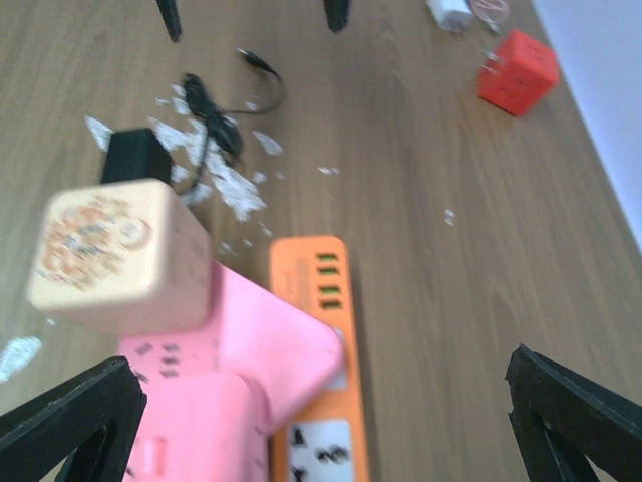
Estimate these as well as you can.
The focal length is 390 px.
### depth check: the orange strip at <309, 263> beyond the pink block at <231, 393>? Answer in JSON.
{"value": true}

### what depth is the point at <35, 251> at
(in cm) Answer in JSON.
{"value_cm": 23.2}

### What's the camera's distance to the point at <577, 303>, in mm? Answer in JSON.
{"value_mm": 371}

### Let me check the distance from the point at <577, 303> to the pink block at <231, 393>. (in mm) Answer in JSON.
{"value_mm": 347}

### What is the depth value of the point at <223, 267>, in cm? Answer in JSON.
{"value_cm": 21.7}

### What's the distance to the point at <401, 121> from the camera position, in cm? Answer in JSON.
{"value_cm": 39.5}

